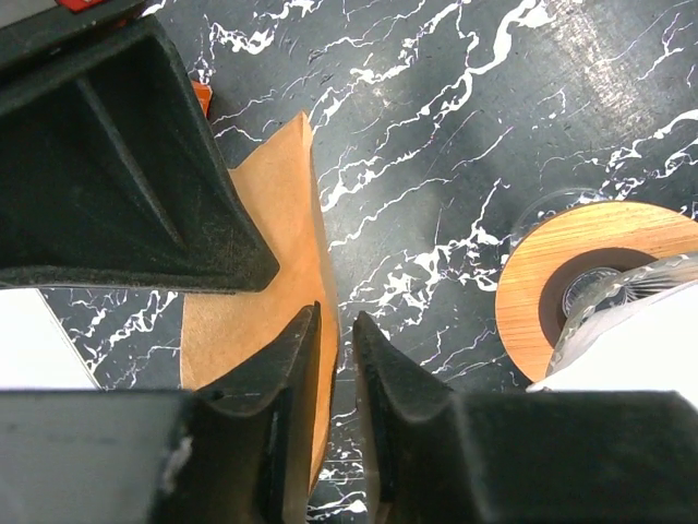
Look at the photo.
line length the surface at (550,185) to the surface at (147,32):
30.3cm
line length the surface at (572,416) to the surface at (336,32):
37.8cm
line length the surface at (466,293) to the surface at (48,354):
53.9cm
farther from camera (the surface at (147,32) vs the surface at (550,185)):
The surface at (550,185)
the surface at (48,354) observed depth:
55.9cm
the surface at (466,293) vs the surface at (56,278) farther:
The surface at (466,293)
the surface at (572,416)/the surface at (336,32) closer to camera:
The surface at (572,416)
